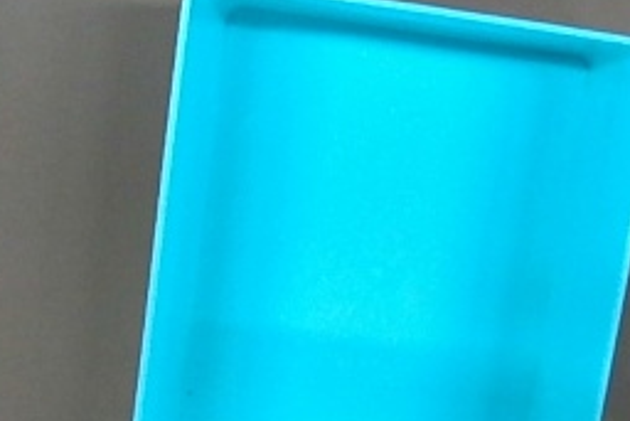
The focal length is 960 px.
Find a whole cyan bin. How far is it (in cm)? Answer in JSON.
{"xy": [402, 185], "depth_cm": 57.3}
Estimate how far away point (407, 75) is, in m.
0.565
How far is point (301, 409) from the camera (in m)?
0.587
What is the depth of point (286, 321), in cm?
58.1
